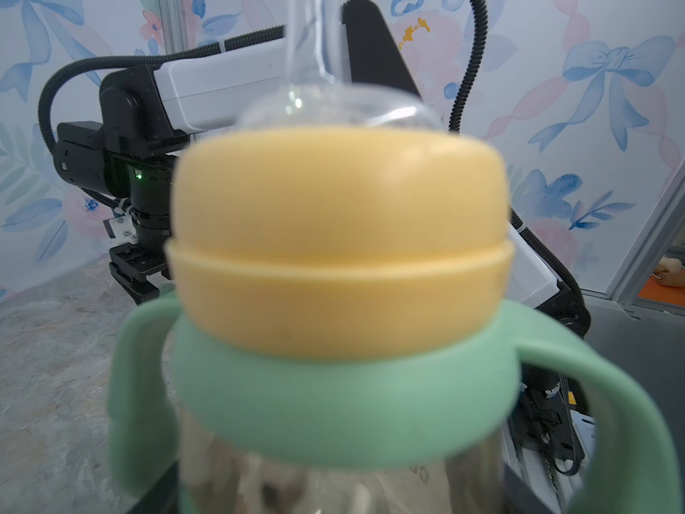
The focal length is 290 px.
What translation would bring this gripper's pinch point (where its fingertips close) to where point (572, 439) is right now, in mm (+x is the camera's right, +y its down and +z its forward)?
(249, 132, 213)

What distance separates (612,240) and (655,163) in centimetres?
13.3

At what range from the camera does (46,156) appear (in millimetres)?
476

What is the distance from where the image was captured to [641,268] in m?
0.55

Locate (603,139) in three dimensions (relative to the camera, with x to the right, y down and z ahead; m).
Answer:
(0.448, -0.189, 0.499)

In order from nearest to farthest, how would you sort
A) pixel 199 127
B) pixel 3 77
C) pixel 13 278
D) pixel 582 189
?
pixel 199 127
pixel 3 77
pixel 13 278
pixel 582 189

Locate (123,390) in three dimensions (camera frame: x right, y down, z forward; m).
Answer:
(-0.054, 0.031, 0.070)

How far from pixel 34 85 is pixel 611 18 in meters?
0.89

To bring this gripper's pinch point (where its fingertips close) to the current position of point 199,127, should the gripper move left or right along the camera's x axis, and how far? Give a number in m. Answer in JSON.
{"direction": "left", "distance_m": 0.130}

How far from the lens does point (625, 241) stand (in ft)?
1.80

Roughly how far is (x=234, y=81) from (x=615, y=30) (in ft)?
1.87

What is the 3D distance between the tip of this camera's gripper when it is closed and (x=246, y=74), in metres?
0.26

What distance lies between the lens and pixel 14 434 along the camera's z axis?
0.28 meters

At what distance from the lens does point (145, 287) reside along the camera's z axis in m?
0.34

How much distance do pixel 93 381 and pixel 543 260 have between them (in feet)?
1.69

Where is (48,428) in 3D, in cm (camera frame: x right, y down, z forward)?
(-29.7, 16.1, 28.4)

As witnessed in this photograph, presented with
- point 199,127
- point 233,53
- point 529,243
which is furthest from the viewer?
point 529,243

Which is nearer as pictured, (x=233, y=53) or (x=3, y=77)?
(x=233, y=53)

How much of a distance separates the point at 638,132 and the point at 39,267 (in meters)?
1.03

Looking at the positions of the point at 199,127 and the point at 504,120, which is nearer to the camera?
the point at 199,127

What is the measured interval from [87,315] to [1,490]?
22.5cm

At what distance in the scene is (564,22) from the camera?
1.488 feet

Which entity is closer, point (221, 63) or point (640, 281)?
point (221, 63)

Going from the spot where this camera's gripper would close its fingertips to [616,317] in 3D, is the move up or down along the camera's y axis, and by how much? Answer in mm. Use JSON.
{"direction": "down", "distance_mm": 55}

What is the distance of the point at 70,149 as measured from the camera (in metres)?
0.29

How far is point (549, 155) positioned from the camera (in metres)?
0.53

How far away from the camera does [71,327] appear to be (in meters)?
0.40
